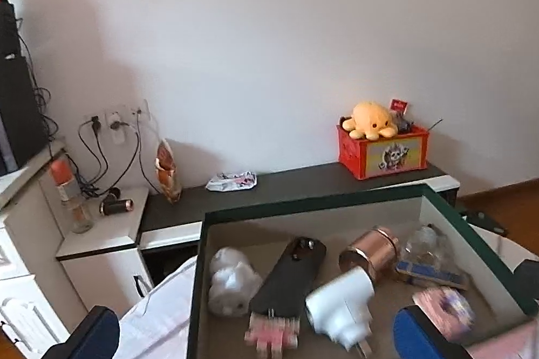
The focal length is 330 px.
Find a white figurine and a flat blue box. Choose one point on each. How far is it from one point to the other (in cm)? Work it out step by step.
White figurine: at (231, 286), depth ≈ 28.4 cm
Flat blue box: at (431, 273), depth ≈ 29.8 cm
Difference across the image ≈ 19.8 cm
Depth difference = 29.8 − 28.4 = 1.4 cm
Distance = √(difference across the image² + depth difference²) = √(19.8² + 1.4²) = 19.8 cm
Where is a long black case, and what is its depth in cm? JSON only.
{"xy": [288, 283], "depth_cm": 28.8}
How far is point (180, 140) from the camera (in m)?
1.245
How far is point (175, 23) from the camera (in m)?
1.031
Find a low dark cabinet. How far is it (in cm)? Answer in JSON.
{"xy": [304, 181], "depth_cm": 124.5}
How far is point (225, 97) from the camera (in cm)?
119.1
